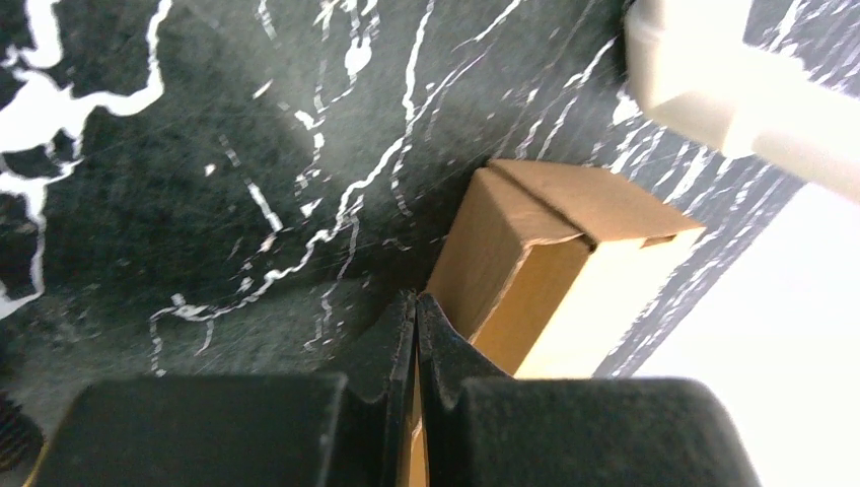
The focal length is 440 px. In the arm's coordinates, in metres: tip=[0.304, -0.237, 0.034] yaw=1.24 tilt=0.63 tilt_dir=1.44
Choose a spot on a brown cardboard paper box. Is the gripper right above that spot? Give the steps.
Brown cardboard paper box: at (568, 244)
Spot straight below the gripper: (387, 269)
Error right in the picture ≈ 0.038 m
Error up in the picture ≈ 0.025 m
Picture right, in the arm's axes = (cos(yaw), sin(yaw)) = (cos(1.24), sin(1.24)) = (0.325, 0.946)
Picture up, in the arm's axes = (-sin(yaw), cos(yaw)) = (-0.946, 0.325)
Move = error right × picture right + error up × picture up = 0.038 × (0.325, 0.946) + 0.025 × (-0.946, 0.325) = (-0.011, 0.044) m
New position = tip + move = (0.304, -0.237) + (-0.011, 0.044) = (0.293, -0.193) m
Length of the move = √((-0.011)² + 0.044²) = 0.045 m
Lined up (within 0.02 m)? 0.045 ≥ 0.02, so no
